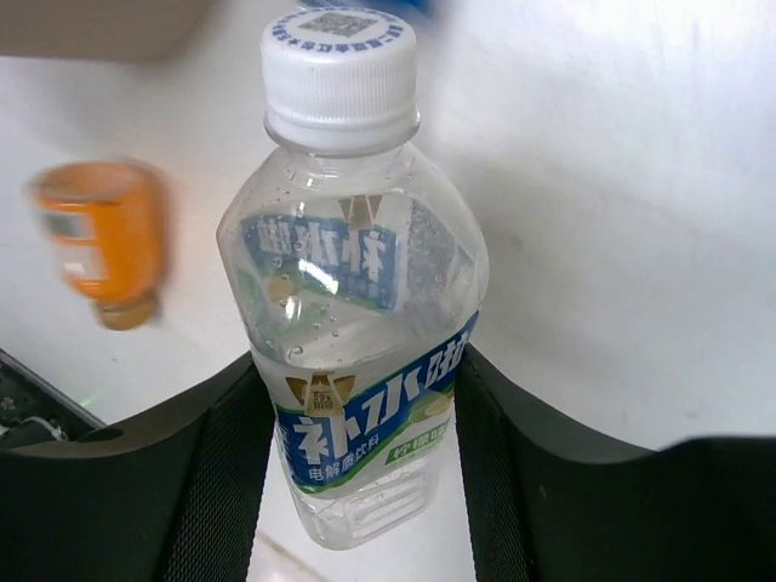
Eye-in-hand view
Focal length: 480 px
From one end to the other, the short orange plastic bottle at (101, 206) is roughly 4.5 inches.
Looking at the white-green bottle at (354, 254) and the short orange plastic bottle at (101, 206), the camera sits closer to the white-green bottle.
